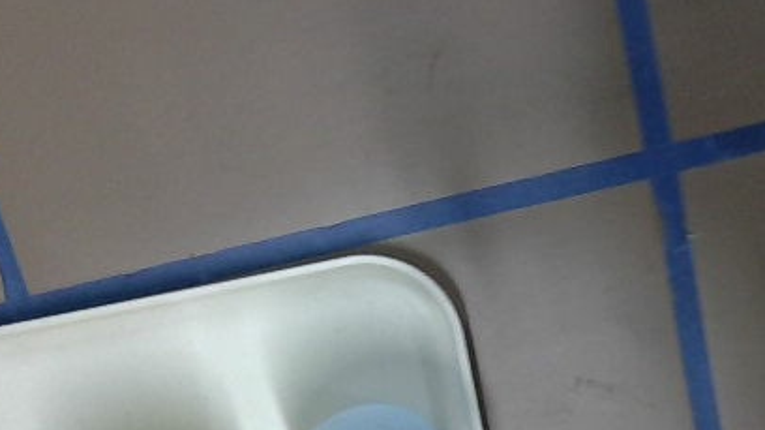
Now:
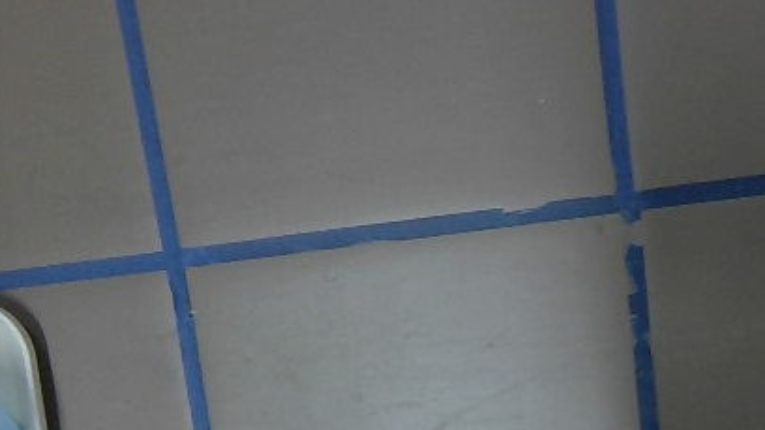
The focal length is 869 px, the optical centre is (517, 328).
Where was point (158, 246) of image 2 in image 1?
[639, 144]
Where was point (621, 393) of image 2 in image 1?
out of view
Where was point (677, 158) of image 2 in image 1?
out of view
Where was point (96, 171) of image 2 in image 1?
[537, 40]
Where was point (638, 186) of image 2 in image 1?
out of view
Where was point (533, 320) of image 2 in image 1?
out of view
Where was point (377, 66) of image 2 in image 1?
out of view
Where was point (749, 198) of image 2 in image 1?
out of view
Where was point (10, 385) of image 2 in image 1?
[421, 378]
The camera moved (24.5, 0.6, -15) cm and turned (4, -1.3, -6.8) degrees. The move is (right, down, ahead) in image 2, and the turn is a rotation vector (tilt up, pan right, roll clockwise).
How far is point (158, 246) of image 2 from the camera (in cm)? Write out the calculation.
Match in image 1: (639, 144)
Lens distortion: small
Without the rotation = (639, 144) rotated by (-4, 1.3, 6.8) degrees = (675, 223)
Shift in x = 675 - 158 = 517 px
Pixels from centre = 675 - 517 = 158 px
Depth = (focal length * move right - pixels from centre * move ahead) / shift = (869 * 24.5 - 158 * (-15)) / 517 = (21290.5 - (-2370)) / 517 = 23660.5 / 517 = 45.8 cm
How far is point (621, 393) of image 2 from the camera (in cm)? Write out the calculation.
Match in image 1: out of view, so can't triangulate
Estimated depth ~ 45.5 cm
